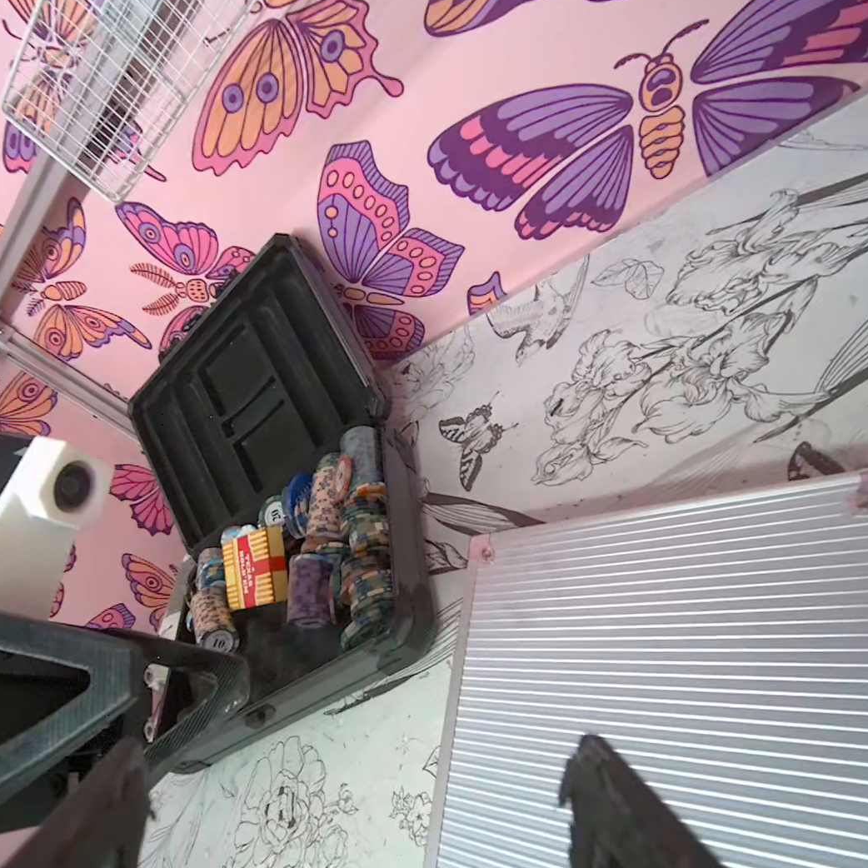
| forward gap from the gripper tips along the approach axis to the silver ribbed poker set case located at (739, 633) (inches) | 5 |
| the silver ribbed poker set case located at (739, 633) left-right relation to gripper | right |
